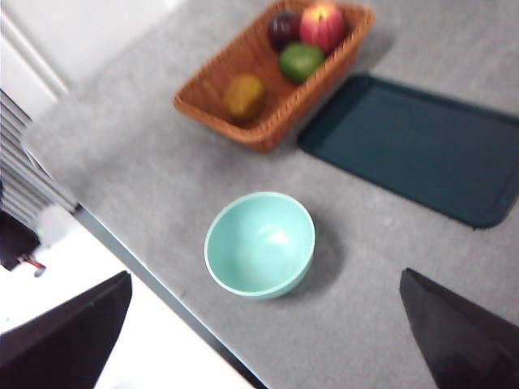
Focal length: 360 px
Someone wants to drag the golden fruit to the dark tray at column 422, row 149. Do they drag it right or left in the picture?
right
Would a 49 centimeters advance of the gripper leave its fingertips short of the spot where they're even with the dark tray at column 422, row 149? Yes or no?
no
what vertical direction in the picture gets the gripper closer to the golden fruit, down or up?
up
